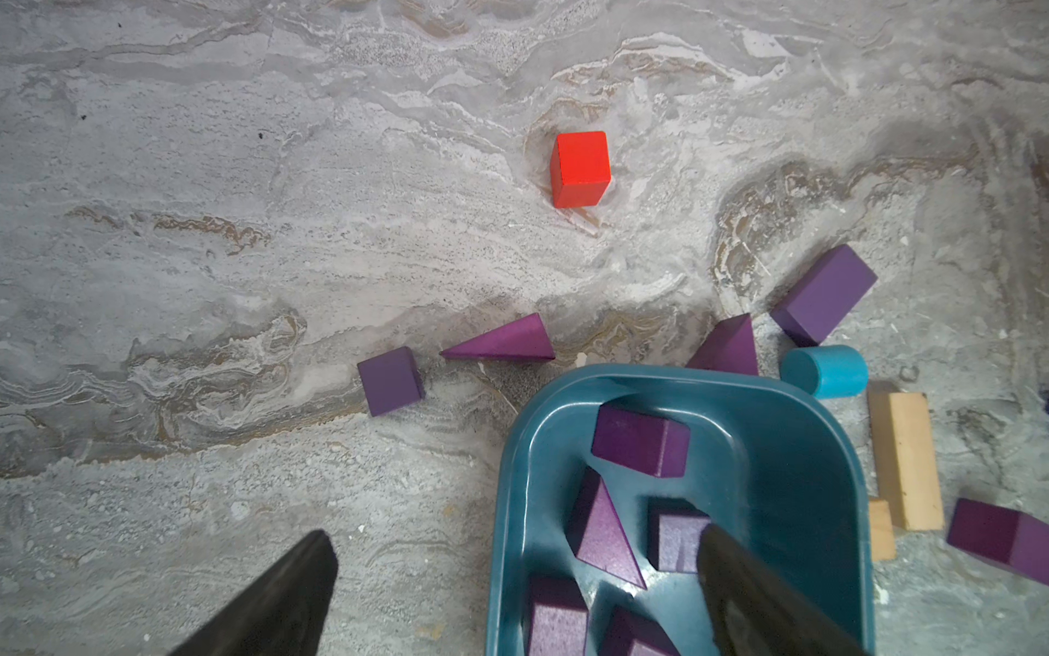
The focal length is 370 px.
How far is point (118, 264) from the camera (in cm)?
22.1
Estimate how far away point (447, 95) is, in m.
0.242
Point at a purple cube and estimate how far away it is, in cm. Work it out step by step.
Pixel: (392, 380)
Endpoints: (363, 391), (418, 370)
Size in pixels = √((418 - 363)² + (391 - 370)²) = 59 px
Physical size ≈ 3.1 cm
Depth = focal length × physical size / size in pixels = 370 × 3.1 / 59 = 19.4 cm
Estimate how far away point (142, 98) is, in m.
0.233
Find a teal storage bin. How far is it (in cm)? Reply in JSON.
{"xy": [794, 391], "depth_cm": 16.6}
